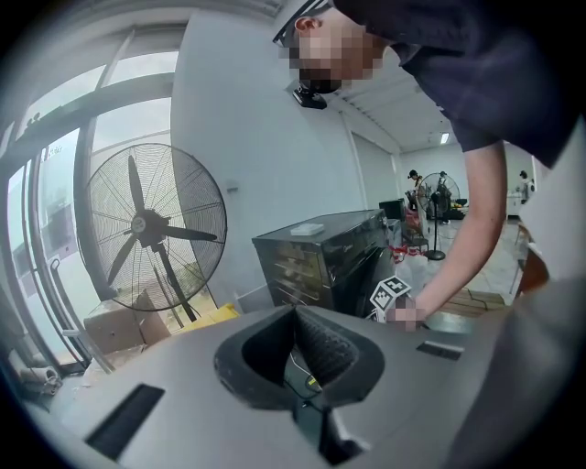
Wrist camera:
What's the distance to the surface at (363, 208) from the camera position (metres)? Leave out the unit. 2.213
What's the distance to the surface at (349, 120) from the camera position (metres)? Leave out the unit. 2.135
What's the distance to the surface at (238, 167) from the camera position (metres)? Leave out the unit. 1.004
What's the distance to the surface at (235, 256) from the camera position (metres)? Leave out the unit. 1.007
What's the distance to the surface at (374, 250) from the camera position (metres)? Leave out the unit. 0.564
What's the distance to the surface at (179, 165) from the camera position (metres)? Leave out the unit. 0.554
